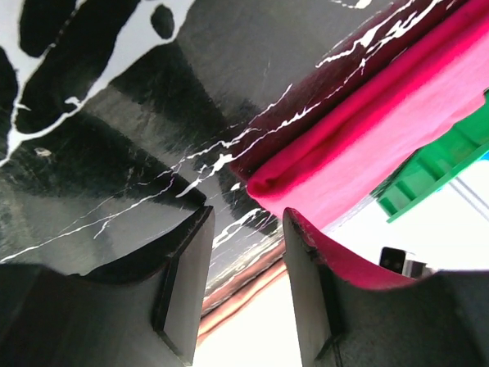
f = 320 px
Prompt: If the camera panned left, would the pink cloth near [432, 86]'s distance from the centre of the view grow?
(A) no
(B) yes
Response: B

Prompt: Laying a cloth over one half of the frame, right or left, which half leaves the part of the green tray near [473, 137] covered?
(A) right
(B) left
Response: A

